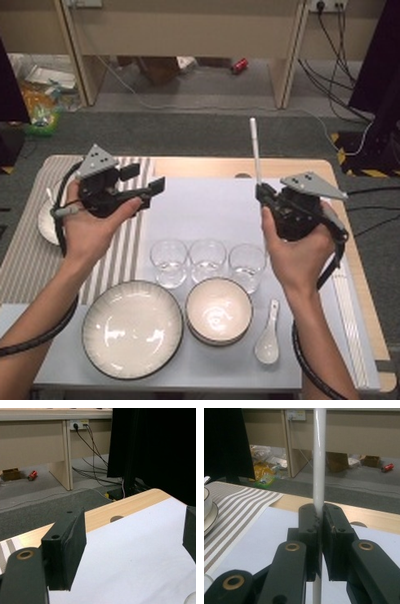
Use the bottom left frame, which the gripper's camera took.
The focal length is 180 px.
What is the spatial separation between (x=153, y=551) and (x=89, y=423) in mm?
1491

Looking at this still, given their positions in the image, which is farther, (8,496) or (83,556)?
(8,496)

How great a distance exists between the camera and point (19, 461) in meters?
1.511

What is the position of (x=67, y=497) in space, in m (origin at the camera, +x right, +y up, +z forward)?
(-0.295, 0.085, 1.805)

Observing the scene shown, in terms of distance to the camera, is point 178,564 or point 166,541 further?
point 166,541

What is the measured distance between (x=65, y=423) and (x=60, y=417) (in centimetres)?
7.9

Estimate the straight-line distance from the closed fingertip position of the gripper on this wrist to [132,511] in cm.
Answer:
43.2

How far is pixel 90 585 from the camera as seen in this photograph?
1.047ft

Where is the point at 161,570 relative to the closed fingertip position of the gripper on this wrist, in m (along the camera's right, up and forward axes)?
(0.103, -0.122, 0.231)

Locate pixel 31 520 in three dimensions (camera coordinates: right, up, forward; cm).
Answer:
(-53.0, -11.5, 150.9)

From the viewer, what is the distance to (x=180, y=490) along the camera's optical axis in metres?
1.314

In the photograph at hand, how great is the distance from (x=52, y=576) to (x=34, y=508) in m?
1.665

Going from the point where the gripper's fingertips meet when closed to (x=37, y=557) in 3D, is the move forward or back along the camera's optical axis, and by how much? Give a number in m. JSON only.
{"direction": "back", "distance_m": 0.044}

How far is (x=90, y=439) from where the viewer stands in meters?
1.681

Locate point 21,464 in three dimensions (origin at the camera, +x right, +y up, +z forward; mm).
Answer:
(-615, 344, 1533)

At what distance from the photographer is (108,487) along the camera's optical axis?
6.527 feet

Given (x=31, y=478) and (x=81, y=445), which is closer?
(x=81, y=445)

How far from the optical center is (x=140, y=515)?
19.15 inches

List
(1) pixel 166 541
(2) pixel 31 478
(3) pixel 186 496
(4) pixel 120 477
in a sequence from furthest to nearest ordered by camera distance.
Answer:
(2) pixel 31 478, (4) pixel 120 477, (3) pixel 186 496, (1) pixel 166 541

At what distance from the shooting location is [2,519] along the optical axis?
151.6 cm

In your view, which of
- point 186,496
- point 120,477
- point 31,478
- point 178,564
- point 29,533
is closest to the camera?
point 178,564

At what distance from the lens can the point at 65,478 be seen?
187.4 cm

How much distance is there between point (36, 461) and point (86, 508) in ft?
1.901

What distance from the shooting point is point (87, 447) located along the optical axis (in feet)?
5.616

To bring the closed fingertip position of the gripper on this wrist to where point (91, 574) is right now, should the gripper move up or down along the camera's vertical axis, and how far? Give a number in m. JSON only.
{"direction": "down", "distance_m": 0.122}

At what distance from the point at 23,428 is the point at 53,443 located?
0.255 m

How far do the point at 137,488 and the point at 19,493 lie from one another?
1.170 m
